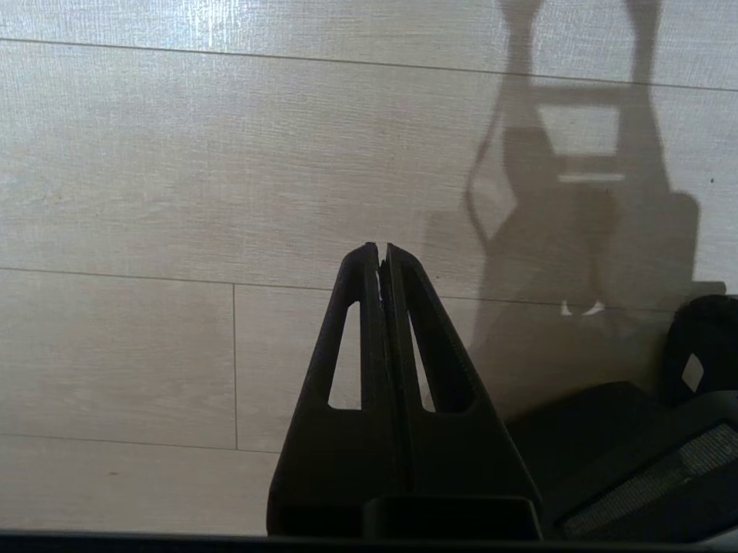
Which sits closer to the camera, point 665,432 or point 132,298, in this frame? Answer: Point 665,432, by the look of it.
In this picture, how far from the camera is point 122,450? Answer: 20.7in, roughly.
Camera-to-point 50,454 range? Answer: About 20.7in from the camera.
